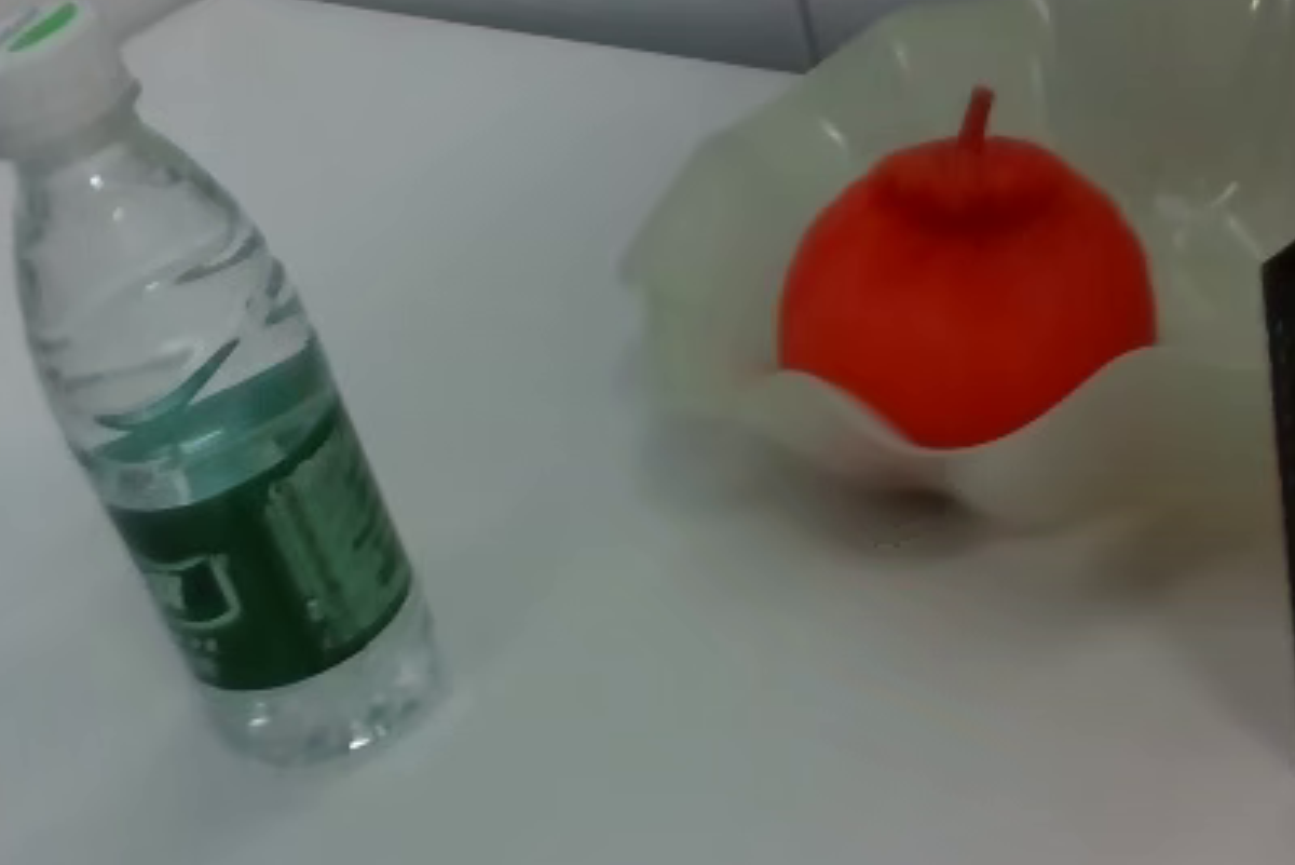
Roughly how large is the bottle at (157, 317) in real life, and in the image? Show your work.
Real span ≈ 17.7 cm
Endpoints: (9, 20), (371, 744)
Span in pixels = √((371 - 9)² + (744 - 20)²) = 809 px
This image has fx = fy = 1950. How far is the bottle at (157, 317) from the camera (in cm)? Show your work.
Depth = focal length · real span / span in pixels = 1950 · 17.7 / 809 = 42.7 cm
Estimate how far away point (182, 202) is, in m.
0.40
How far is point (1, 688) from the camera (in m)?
0.54
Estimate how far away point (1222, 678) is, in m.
0.39
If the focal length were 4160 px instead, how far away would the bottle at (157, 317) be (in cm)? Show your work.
Depth = focal length · real span / span in pixels = 4160 · 17.7 / 809 = 91.0 cm
